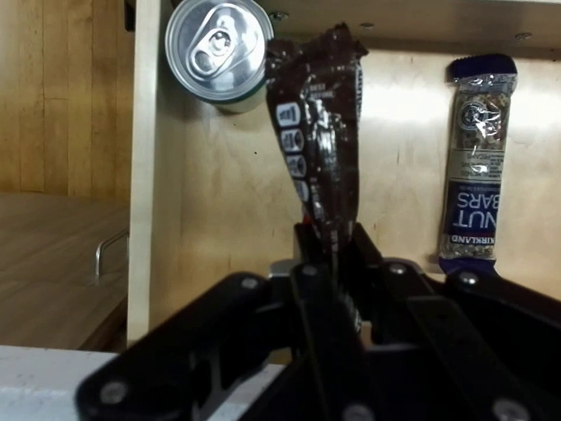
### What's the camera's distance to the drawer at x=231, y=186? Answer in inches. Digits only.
12.8

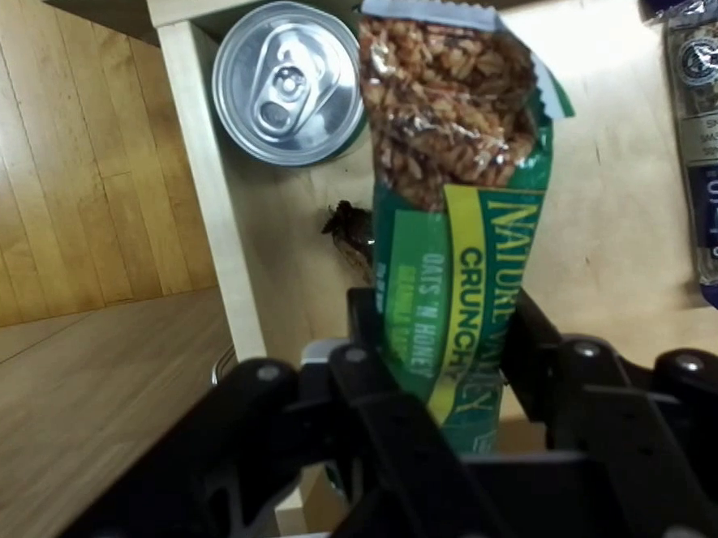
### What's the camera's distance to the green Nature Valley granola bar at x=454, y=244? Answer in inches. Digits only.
5.4

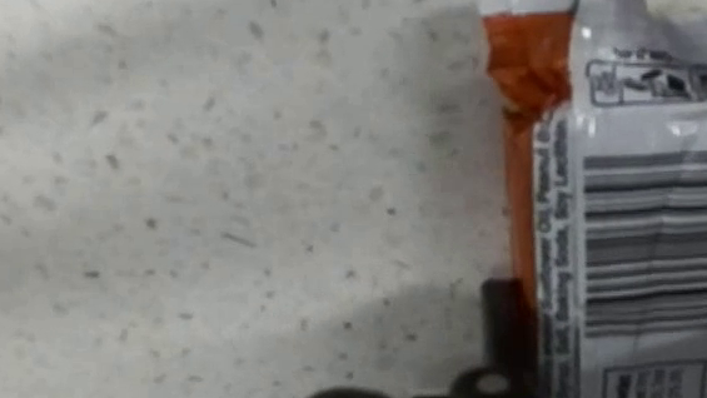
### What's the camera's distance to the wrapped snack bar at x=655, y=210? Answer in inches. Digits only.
5.5

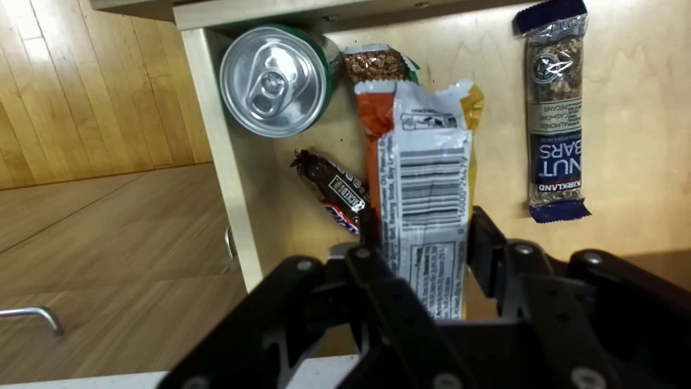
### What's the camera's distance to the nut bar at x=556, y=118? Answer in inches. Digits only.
11.1

